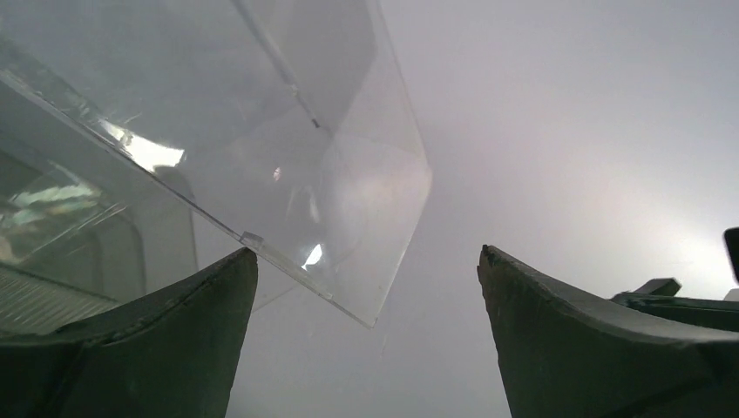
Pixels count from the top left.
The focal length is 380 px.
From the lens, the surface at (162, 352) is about 82 mm away.
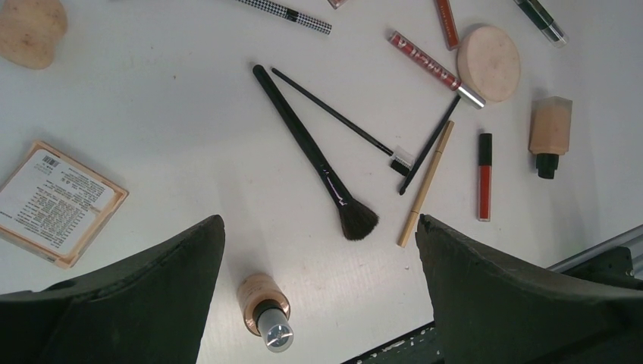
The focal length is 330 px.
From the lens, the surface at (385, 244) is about 344 mm away.
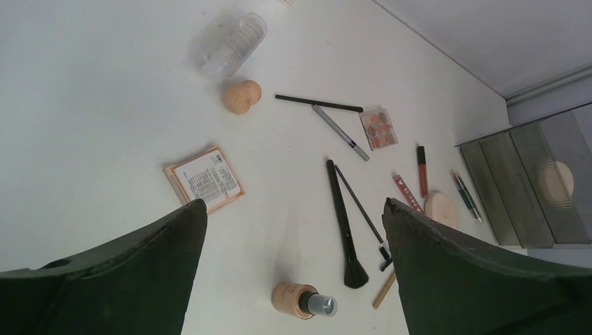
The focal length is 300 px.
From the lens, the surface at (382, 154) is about 536 mm away.
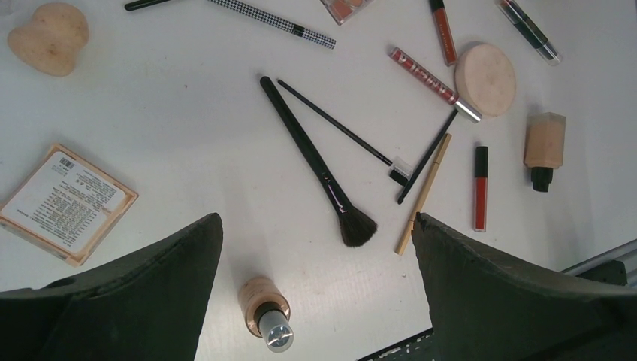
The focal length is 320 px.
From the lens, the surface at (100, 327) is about 67 mm away.
